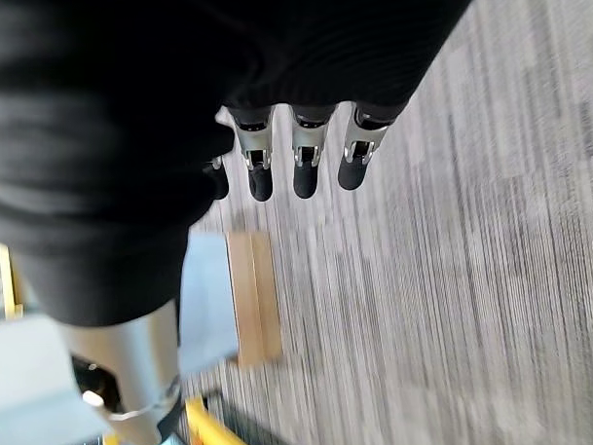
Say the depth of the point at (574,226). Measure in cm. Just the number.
48.4

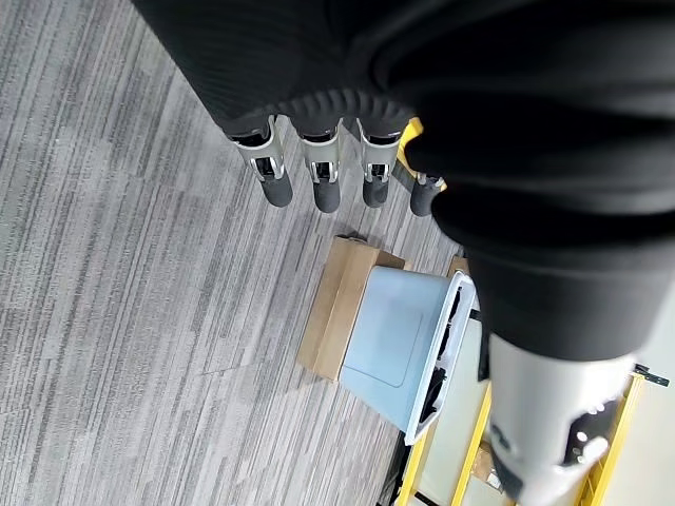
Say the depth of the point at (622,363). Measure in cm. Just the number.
6.2

